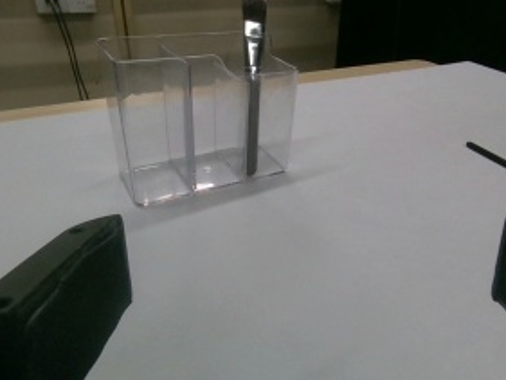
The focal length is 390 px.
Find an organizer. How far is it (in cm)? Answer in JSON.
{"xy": [177, 85], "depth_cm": 24.0}
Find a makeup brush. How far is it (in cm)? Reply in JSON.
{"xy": [251, 33], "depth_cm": 30.2}
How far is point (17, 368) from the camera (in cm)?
5.8
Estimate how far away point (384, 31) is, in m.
1.47
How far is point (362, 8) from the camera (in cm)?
138.3
